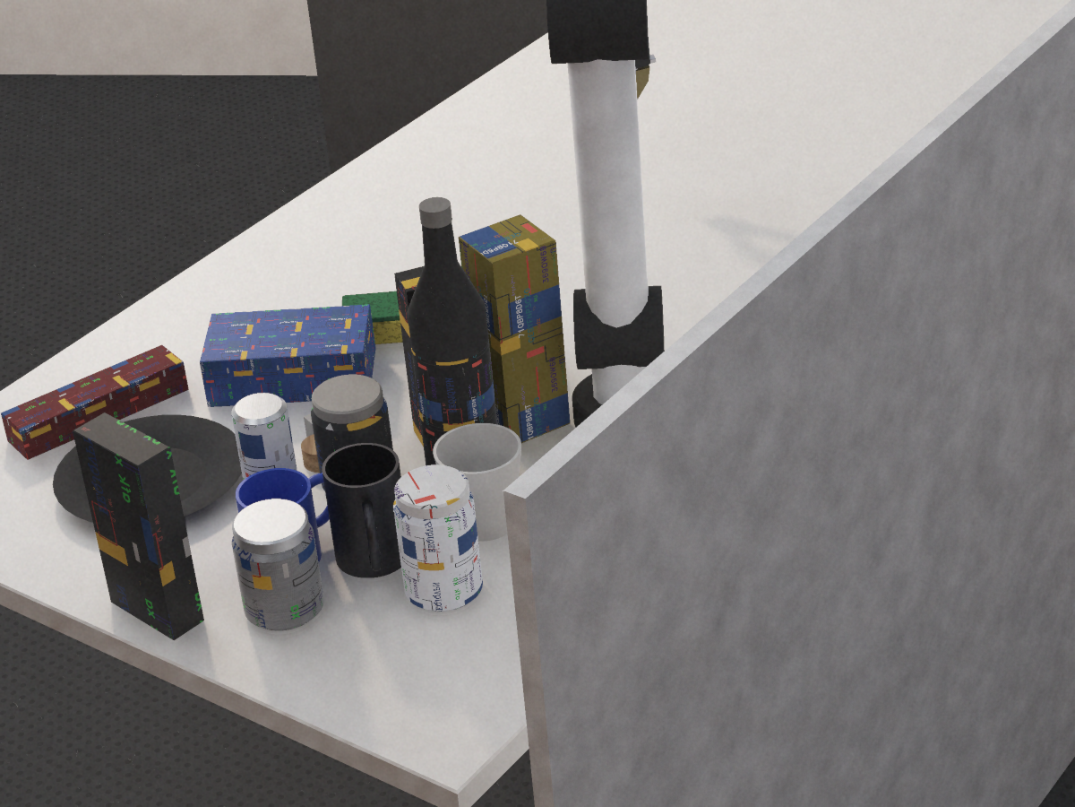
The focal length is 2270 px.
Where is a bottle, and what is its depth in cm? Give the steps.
Location: (448, 335)
Endpoints: (432, 197), (460, 426)
Apparent size = sqrt((460 - 432)**2 + (426 - 197)**2) = 231 px
Real size ~ 23.3 cm
Depth = focal length * real size / apparent size = 2270 * 23.3 / 231 = 229.0 cm
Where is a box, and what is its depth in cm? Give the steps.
Location: (139, 524)
Endpoints: (116, 419), (164, 635)
Apparent size = sqrt((164 - 116)**2 + (635 - 419)**2) = 221 px
Real size ~ 21.0 cm
Depth = focal length * real size / apparent size = 2270 * 21.0 / 221 = 215.7 cm
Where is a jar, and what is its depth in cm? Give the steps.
Location: (437, 538)
Endpoints: (428, 465), (447, 611)
Apparent size = sqrt((447 - 428)**2 + (611 - 465)**2) = 147 px
Real size ~ 13.6 cm
Depth = focal length * real size / apparent size = 2270 * 13.6 / 147 = 210.0 cm
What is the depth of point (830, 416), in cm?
204.2
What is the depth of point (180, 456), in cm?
234.3
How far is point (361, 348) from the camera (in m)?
2.391
